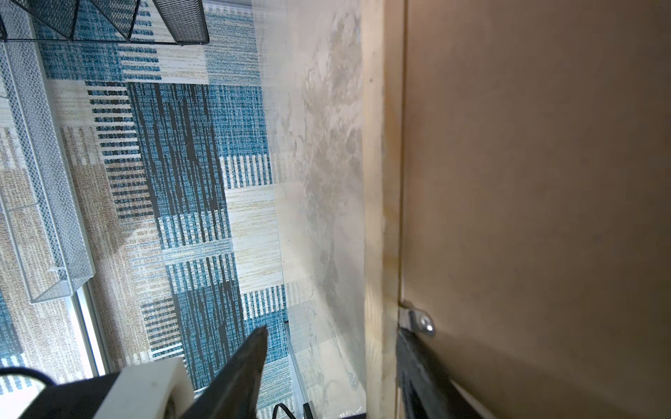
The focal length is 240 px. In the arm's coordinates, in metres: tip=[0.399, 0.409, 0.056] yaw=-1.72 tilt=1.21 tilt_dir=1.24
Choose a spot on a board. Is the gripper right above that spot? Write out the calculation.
Board: at (544, 181)
Spot straight below the gripper: (374, 326)
Offset right in the picture: about 0.043 m
Offset up in the picture: about 0.067 m
Picture right, in the arm's axes = (cos(yaw), sin(yaw)) = (cos(-1.72), sin(-1.72)) = (-0.149, -0.989)
Picture up, in the arm's axes = (-sin(yaw), cos(yaw)) = (0.989, -0.149)
Move = offset right * picture right + offset up * picture up = 0.043 * (-0.149, -0.989) + 0.067 * (0.989, -0.149) = (0.060, -0.053) m
Goal = tip + move = (0.399, 0.409) + (0.060, -0.053) = (0.459, 0.356) m
Distance to move = sqrt(0.060^2 + (-0.053)^2) = 0.080 m
Lined up (within 0.02 m)? 0.080 >= 0.02, so no
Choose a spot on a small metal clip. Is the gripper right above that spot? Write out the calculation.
Small metal clip: at (420, 321)
Spot straight below the gripper: (374, 326)
Offset right in the picture: about 0.016 m
Offset up in the picture: about 0.013 m
Picture right, in the arm's axes = (cos(yaw), sin(yaw)) = (cos(-1.72), sin(-1.72)) = (-0.149, -0.989)
Picture up, in the arm's axes = (-sin(yaw), cos(yaw)) = (0.989, -0.149)
Move = offset right * picture right + offset up * picture up = 0.016 * (-0.149, -0.989) + 0.013 * (0.989, -0.149) = (0.010, -0.018) m
Goal = tip + move = (0.399, 0.409) + (0.010, -0.018) = (0.409, 0.391) m
Distance to move = sqrt(0.010^2 + (-0.018)^2) = 0.021 m
Lined up (within 0.02 m)? 0.021 >= 0.02, so no
